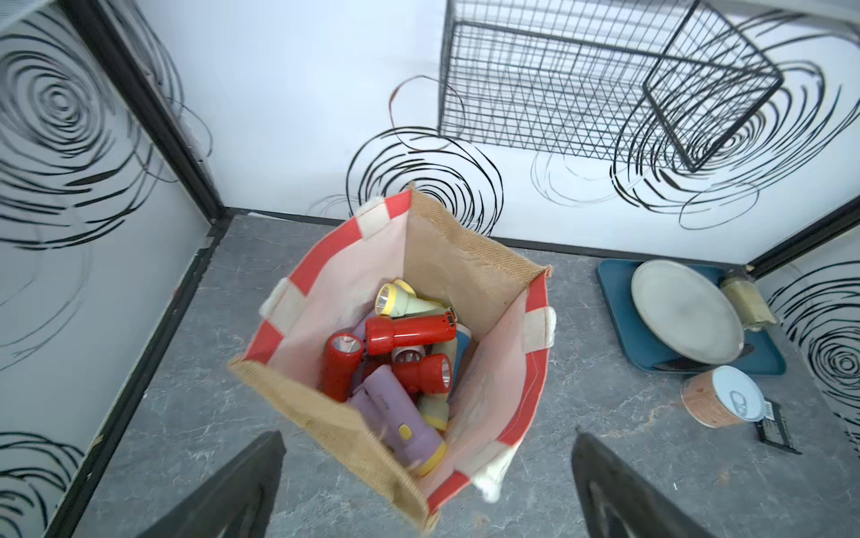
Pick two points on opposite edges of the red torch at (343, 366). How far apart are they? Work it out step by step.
Actual size ≈ 4.1 cm
Edges: (323, 361), (355, 370)
Apparent size = √((355 − 323)² + (370 − 361)²) = 33 px
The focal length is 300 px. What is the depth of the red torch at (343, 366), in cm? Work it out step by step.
Depth = focal length × actual size / apparent size = 300 × 4.1 / 33 = 37.3 cm
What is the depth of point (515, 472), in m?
0.421
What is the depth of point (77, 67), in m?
0.368
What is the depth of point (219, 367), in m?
0.448
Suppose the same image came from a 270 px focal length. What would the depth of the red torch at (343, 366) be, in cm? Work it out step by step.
Depth = focal length × actual size / apparent size = 270 × 4.1 / 33 = 33.5 cm
